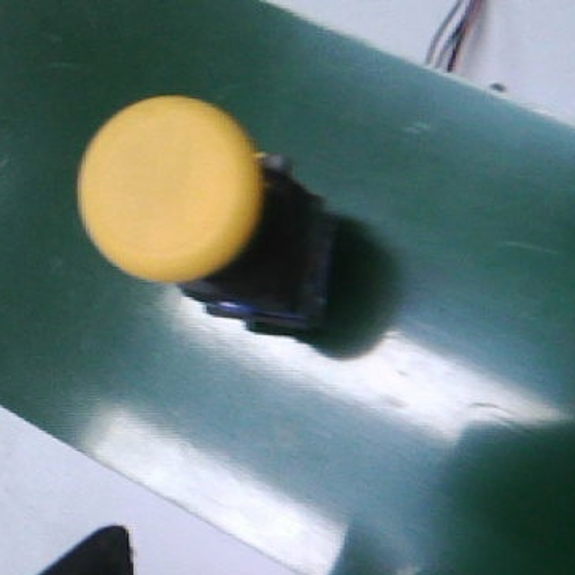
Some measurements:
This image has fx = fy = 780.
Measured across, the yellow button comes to 3.6 centimeters.
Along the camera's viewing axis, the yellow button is 14.7 centimeters out.
